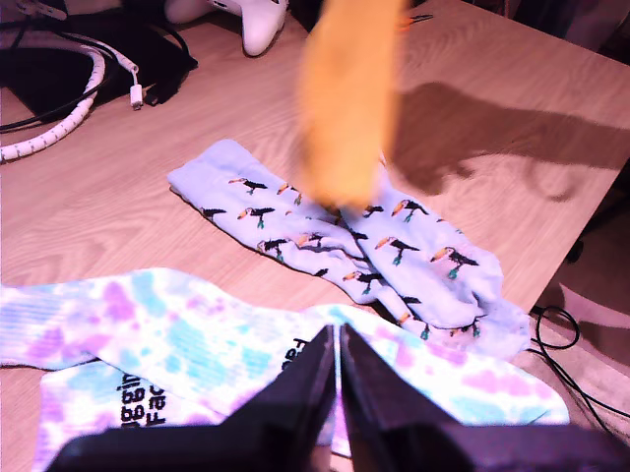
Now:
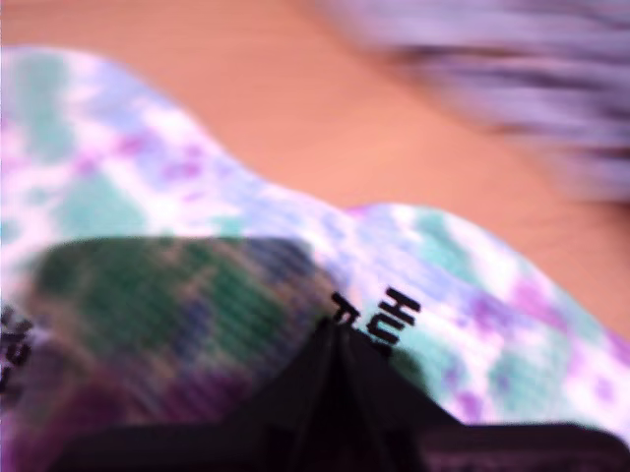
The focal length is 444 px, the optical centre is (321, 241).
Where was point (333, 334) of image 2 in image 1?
on the gripper
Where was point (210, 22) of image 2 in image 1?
[116, 264]
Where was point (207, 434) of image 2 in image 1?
on the gripper
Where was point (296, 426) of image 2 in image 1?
on the gripper
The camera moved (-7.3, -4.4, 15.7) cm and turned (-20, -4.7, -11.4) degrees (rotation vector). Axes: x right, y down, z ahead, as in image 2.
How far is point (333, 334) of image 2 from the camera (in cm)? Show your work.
Match in image 1: it moves with the camera, so can't triangulate
Depth by eye ≈ 12.2 cm
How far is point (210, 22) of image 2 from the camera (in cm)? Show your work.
Match in image 1: (116, 264)
Lens distortion: small
Without the rotation = (116, 264) rotated by (20, 4.7, 11.4) degrees = (163, 68)
Disparity in x = 163 − 210 = -47 px
Pixels from centre = 163 − 321 = -158 px
Depth = (focal length × move right − pixels from centre × move ahead) / disparity = (444 × (-7.3) − (-158) × 15.7) / (-47) = (-3241.2 − (-2480.6)) / (-47) = -760.6 / (-47) = 16.2 cm
